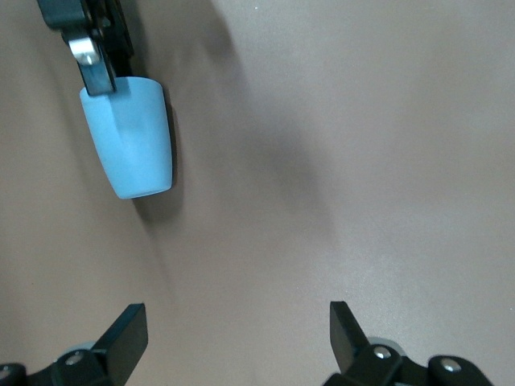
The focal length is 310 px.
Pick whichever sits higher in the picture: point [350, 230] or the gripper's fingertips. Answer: point [350, 230]
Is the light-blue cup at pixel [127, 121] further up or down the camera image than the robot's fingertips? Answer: up
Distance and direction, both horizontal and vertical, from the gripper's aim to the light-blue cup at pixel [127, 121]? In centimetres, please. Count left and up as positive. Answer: (+10.9, +11.2)
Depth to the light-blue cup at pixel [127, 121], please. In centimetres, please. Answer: 28.4
